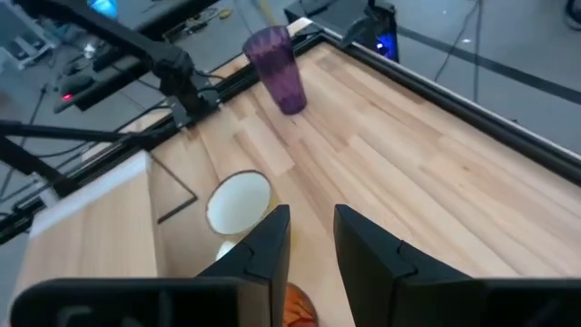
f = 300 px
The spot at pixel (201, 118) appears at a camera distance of 74 cm.
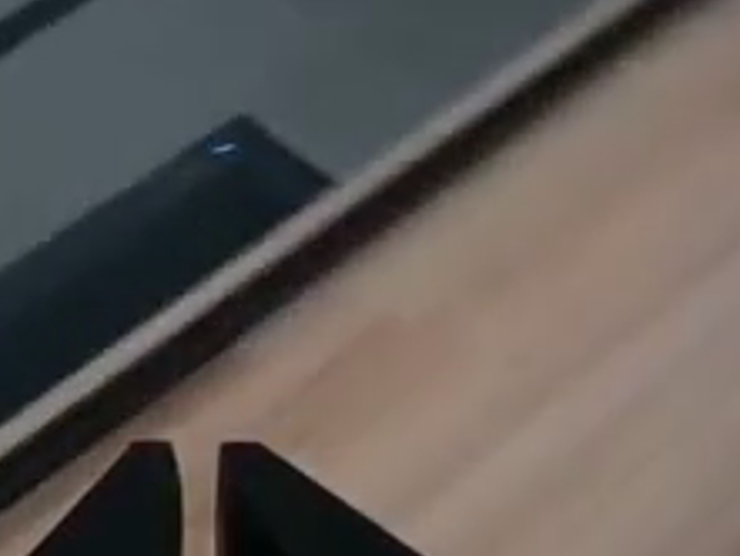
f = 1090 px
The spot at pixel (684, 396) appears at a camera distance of 63 cm.
